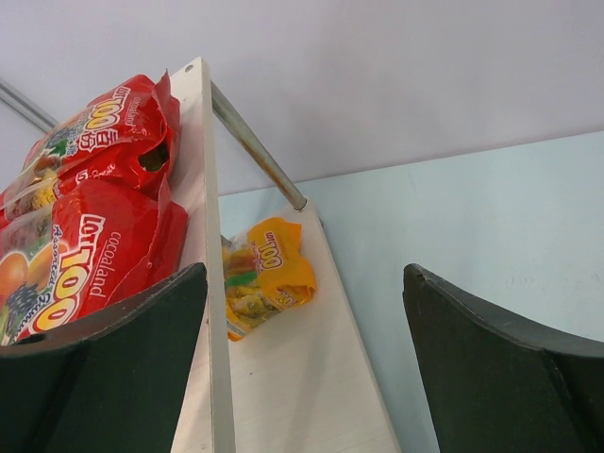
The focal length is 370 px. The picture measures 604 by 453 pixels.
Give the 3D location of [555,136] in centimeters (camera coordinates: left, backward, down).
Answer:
(-37.3, -54.8, -13.9)

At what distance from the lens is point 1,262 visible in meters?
0.24

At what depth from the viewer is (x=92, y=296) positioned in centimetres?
17.2

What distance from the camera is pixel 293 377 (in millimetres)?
474

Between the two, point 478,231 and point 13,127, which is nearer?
point 478,231

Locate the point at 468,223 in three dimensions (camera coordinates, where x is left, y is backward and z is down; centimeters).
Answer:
(-24.1, -54.6, -0.9)

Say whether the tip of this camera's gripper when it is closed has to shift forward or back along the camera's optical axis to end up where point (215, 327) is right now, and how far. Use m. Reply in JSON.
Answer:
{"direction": "forward", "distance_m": 0.049}

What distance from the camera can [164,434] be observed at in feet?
0.35

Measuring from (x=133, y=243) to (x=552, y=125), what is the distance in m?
0.58

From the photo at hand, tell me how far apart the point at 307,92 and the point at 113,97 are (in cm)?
34.3

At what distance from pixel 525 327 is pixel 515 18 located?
1.559 feet

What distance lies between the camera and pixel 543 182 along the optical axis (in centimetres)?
52.4

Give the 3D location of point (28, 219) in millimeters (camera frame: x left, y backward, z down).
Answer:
(183, -241, -6)

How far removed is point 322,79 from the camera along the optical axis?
1.825 ft

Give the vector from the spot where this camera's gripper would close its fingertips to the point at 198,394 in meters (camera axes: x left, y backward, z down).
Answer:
(0.051, -0.026, 0.062)

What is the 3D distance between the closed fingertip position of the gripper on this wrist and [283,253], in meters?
0.38

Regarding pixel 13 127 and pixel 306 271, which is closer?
pixel 306 271

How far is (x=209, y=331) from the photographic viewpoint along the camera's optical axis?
193 millimetres

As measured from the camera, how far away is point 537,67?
46.7 cm

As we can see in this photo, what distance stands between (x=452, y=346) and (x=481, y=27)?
0.47 metres

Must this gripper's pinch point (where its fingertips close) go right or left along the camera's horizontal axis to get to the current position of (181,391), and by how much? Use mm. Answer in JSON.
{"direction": "left", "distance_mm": 40}

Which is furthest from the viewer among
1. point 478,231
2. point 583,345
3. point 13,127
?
point 13,127

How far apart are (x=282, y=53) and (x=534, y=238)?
17.05 inches

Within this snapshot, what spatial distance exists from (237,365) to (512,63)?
551 mm

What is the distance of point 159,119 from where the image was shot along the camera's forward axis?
0.943ft

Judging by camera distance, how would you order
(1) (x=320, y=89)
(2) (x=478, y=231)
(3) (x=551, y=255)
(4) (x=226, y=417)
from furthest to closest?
(1) (x=320, y=89) → (2) (x=478, y=231) → (3) (x=551, y=255) → (4) (x=226, y=417)
